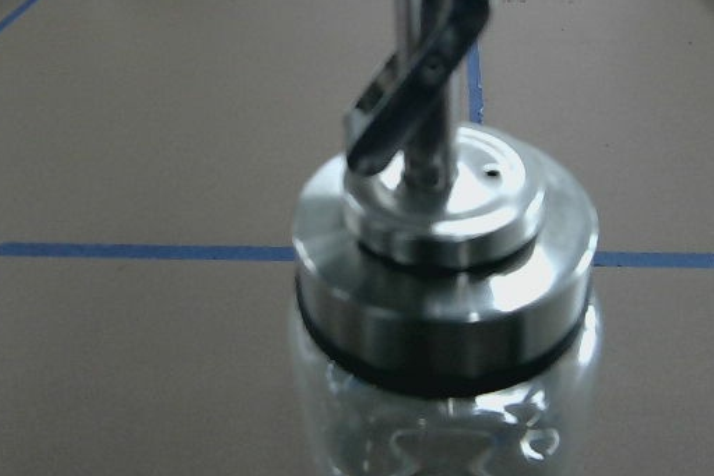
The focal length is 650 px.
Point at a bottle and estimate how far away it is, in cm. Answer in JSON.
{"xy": [447, 313], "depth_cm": 9.1}
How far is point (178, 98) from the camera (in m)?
0.454
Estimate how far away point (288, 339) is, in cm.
29.1
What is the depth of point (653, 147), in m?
0.406
